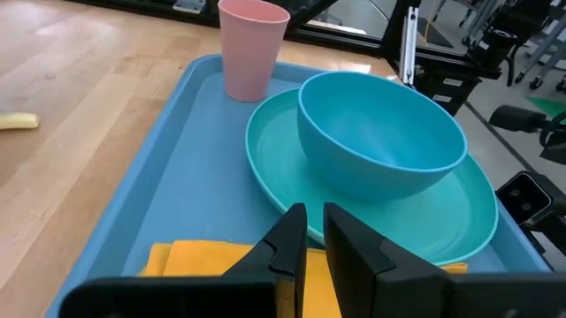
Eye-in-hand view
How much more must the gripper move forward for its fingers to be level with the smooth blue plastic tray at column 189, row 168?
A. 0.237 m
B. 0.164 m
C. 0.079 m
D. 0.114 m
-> B
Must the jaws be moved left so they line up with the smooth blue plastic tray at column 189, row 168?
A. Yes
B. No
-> A
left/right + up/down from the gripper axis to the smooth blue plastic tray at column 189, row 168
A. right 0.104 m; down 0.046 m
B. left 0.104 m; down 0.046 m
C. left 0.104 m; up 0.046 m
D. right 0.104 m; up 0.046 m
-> B
